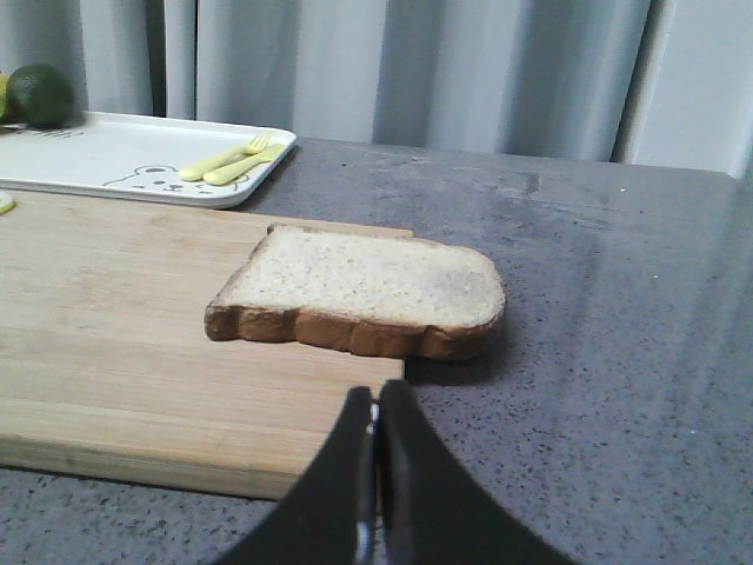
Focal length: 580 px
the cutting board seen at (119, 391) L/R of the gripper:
left
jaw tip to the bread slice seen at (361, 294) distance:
6 inches
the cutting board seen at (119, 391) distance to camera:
9 inches
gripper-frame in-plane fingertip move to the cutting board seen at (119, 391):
4 inches to the left / 2 inches down
